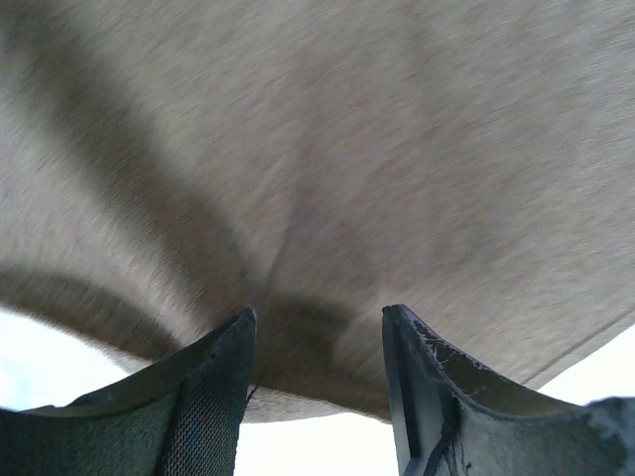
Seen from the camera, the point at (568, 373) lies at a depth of 18.5 cm.
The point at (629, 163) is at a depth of 12.7 cm.
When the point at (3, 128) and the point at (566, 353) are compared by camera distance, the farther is the point at (566, 353).
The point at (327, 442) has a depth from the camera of 22.1 cm.
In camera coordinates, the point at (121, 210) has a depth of 14.4 cm.
